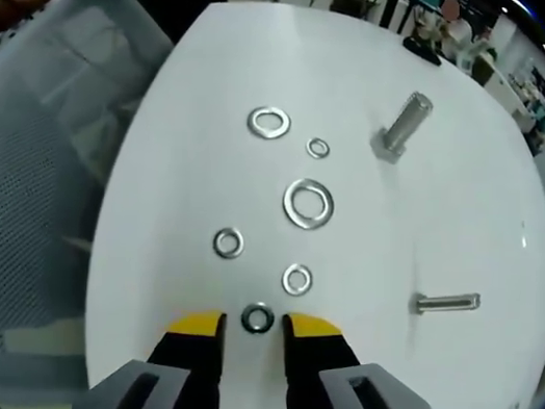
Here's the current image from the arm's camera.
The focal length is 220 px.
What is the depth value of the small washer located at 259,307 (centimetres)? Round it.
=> 12 centimetres
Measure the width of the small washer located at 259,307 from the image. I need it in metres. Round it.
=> 0.02 metres
